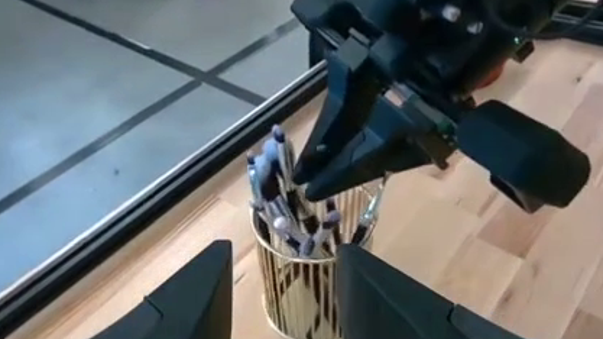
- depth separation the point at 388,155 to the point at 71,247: 129 mm.
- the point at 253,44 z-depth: 2526 mm.
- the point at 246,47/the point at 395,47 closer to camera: The point at 395,47.
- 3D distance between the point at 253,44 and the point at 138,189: 1169 mm.
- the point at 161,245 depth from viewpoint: 409 mm.
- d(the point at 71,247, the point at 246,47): 2231 mm.
